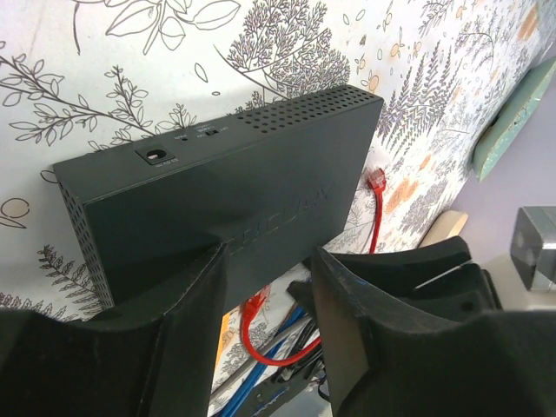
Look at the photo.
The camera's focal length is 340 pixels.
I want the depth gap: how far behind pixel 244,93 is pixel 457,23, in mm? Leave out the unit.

118

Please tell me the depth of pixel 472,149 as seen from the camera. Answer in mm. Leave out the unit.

554

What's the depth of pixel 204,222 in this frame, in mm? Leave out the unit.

131

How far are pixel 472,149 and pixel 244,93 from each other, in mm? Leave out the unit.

535

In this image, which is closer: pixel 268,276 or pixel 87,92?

pixel 87,92

